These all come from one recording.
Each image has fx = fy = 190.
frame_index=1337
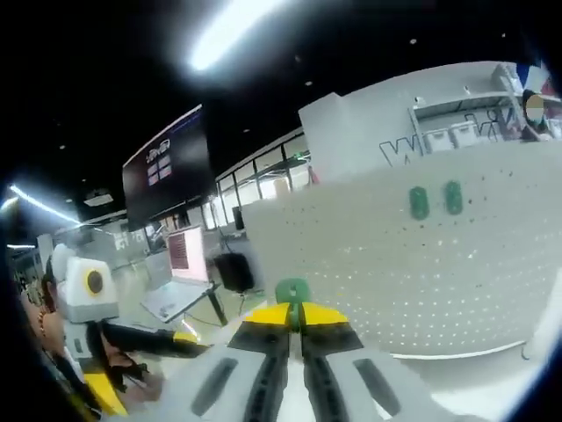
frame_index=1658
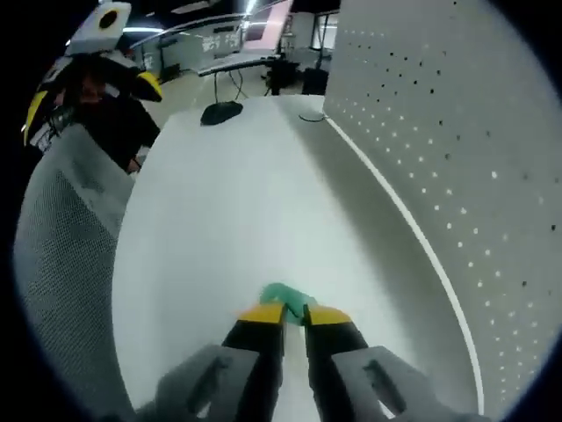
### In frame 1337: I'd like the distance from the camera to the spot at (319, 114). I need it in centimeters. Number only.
270

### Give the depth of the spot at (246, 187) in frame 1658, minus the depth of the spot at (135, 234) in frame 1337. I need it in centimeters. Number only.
-450

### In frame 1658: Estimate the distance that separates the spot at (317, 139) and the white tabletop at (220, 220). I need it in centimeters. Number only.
22

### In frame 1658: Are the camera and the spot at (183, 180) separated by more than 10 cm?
Yep

